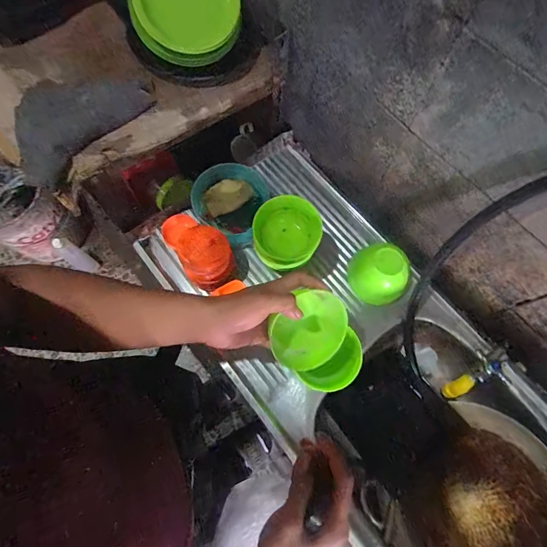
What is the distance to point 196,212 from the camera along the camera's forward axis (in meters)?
0.684

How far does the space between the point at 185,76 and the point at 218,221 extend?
0.264m

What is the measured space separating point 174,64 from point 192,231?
0.879ft

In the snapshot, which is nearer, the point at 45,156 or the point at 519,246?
the point at 519,246

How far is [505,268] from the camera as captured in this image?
511 mm

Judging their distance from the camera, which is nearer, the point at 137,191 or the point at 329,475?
the point at 329,475

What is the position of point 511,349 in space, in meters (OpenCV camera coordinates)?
(0.424, 0.134, 0.613)

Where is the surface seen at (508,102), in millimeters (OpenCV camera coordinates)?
(254, -186, 362)

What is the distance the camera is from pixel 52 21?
693 millimetres

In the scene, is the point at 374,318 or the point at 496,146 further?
the point at 374,318

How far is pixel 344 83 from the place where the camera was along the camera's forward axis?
53.0cm

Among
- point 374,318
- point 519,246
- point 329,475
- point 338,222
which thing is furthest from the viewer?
point 338,222

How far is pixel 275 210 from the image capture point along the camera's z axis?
591 millimetres

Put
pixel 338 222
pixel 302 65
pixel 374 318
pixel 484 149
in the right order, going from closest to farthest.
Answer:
1. pixel 484 149
2. pixel 302 65
3. pixel 374 318
4. pixel 338 222

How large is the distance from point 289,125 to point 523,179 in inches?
18.26

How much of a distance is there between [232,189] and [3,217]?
0.993m

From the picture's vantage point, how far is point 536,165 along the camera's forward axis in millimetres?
378

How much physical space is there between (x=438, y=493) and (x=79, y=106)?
88.2 cm

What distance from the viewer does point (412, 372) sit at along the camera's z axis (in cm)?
72.0

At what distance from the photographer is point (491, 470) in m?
0.600

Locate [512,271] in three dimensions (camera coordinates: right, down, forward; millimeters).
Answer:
(353, -3, 505)

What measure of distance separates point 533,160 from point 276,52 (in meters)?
0.444

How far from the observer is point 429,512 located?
614 millimetres
